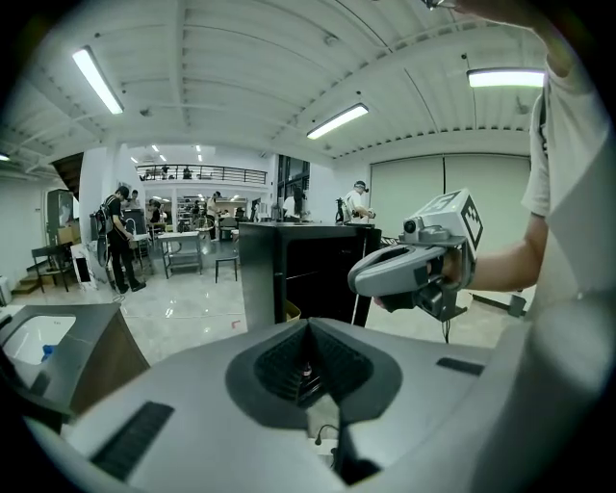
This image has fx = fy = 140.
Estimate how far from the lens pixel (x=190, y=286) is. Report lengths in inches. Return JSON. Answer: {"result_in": 74.5}
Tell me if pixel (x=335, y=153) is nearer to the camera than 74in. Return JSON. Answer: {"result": false}
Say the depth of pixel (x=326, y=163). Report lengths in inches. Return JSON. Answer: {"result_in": 151.9}
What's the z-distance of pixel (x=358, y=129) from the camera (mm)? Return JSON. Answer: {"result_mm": 2369}
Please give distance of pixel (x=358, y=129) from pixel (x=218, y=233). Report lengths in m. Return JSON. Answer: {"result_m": 4.282}
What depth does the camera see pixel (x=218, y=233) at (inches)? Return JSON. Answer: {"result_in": 147.4}
